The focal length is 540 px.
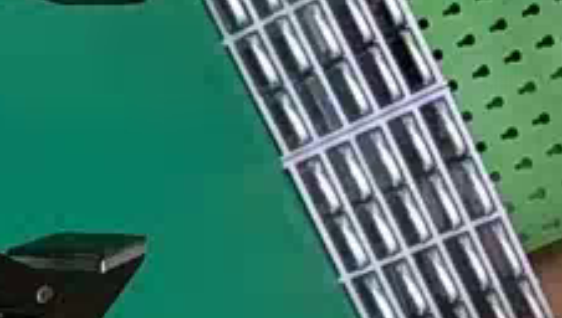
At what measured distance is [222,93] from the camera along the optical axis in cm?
63.5

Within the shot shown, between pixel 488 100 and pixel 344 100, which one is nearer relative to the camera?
pixel 344 100

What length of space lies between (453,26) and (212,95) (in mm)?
361

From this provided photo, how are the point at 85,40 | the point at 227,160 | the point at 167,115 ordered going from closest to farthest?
the point at 85,40
the point at 167,115
the point at 227,160

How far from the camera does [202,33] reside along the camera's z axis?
64.9cm

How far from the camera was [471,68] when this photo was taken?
0.738m

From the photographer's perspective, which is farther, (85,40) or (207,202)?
(207,202)

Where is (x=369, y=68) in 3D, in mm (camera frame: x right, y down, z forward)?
(106, -109, 632)

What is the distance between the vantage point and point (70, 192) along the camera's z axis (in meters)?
0.436

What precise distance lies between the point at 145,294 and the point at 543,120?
0.579m

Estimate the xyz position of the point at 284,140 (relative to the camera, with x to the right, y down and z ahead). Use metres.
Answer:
(0.007, -0.024, 0.679)

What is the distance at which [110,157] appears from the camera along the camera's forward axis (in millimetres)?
476

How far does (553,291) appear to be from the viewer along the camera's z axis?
2.288 feet

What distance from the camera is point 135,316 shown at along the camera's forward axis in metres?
0.443

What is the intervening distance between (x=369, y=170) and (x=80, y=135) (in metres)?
0.327

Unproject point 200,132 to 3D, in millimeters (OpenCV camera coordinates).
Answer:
(-81, -28, 580)

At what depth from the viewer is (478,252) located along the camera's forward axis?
2.056 ft

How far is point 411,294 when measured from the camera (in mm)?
663

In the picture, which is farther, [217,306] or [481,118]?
[481,118]

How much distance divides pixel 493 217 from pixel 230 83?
353mm

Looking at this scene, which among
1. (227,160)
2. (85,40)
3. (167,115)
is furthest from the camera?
(227,160)

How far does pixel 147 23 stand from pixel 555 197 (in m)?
0.592

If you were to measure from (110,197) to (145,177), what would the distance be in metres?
0.043
